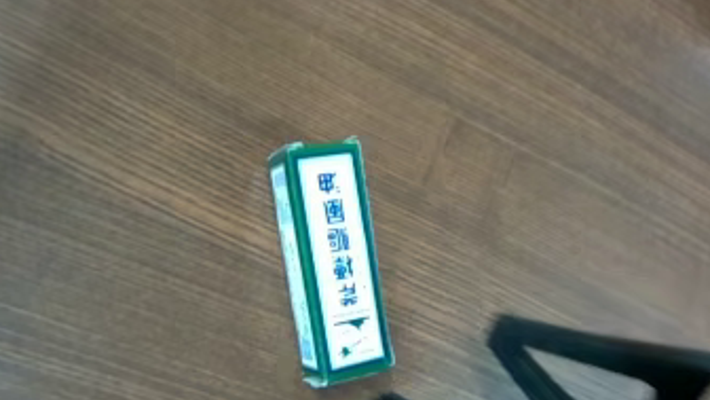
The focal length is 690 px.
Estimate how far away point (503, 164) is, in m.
0.332
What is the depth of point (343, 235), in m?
0.273
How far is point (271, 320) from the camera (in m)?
0.291
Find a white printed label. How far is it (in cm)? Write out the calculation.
Pixel: (332, 200)
Edges: (326, 154), (357, 362)
Span in the image = √((357 - 326)² + (362 - 154)²) = 210 px
True span ≈ 8.3 cm
Depth = focal length · true span / span in the image = 690 · 8.3 / 210 = 27.3 cm
